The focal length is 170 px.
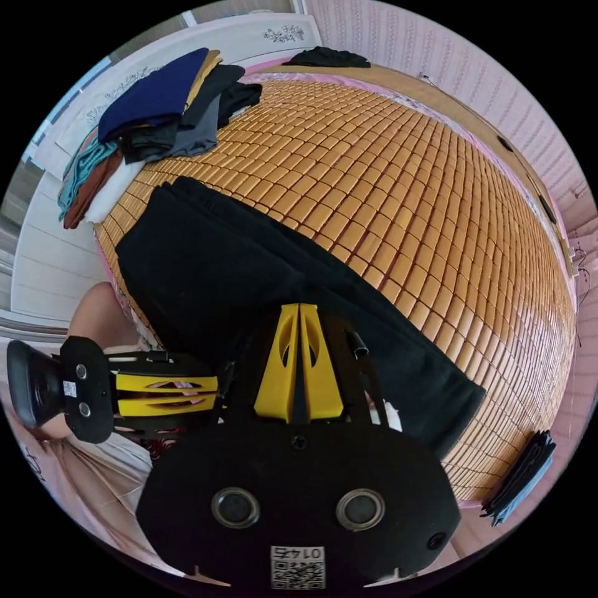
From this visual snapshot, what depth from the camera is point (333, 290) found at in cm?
18.7

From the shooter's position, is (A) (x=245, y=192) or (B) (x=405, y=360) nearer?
(B) (x=405, y=360)

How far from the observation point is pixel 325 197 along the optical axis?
0.710 feet

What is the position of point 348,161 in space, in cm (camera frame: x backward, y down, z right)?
(-22.5, -23.5, 7.9)

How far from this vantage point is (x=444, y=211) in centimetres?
20.4

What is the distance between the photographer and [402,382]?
171 mm

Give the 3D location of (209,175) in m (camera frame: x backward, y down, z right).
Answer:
(-0.238, -0.232, -0.163)

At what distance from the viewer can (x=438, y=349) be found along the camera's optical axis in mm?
176

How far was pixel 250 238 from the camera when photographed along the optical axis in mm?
191

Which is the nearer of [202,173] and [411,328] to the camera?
[411,328]

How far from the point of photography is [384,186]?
215 mm

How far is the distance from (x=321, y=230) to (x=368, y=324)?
0.128 metres

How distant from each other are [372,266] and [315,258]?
0.230 feet

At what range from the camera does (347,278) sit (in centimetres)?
19.0

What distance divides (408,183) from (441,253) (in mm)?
131

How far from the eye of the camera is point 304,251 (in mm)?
192

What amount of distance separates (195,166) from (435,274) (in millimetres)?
463

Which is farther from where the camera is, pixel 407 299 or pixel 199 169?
pixel 199 169

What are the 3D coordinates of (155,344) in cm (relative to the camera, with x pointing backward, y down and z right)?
(-21.6, 6.3, -22.9)

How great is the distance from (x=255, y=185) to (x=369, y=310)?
0.788ft

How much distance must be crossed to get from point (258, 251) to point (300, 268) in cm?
5.1
